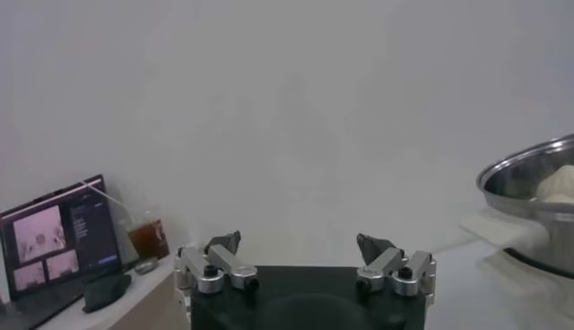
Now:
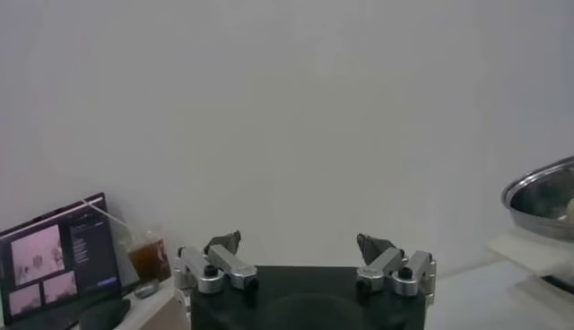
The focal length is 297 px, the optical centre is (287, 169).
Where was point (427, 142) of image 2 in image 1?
[415, 127]
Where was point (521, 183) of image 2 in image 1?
[496, 167]
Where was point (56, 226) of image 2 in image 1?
[56, 207]
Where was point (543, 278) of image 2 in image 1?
[505, 250]
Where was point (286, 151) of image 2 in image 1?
[279, 135]
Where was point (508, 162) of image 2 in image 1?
[491, 147]
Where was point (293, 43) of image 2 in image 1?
[287, 28]
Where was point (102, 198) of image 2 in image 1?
[101, 180]
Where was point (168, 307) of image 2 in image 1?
[166, 281]
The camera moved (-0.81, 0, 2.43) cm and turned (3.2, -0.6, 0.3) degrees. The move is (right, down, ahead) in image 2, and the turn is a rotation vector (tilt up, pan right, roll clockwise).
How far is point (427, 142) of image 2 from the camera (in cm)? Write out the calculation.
Match in image 1: (415, 127)
Lens distortion: small
Without the rotation = (415, 127) rotated by (-3.2, 0.6, -0.3) degrees = (418, 143)
Parallax in x = 418 - 427 = -9 px, too small to triangulate
Depth by eye: about 62.9 cm
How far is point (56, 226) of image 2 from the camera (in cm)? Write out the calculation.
Match in image 1: (56, 207)
Lens distortion: small
Without the rotation = (56, 207) rotated by (-3.2, 0.6, -0.3) degrees = (59, 225)
Parallax in x = 59 - 56 = 3 px, too small to triangulate
Depth by eye: about 78.6 cm
